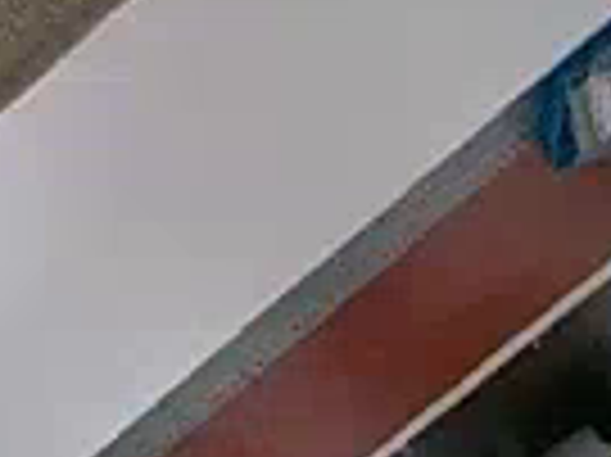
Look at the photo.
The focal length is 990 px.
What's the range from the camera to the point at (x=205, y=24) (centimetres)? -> 43.2 cm, roughly.
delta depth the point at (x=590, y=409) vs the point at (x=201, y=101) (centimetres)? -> It's 353.8 cm deeper.
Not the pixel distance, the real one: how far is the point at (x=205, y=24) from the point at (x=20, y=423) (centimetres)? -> Approximately 25.0 cm.
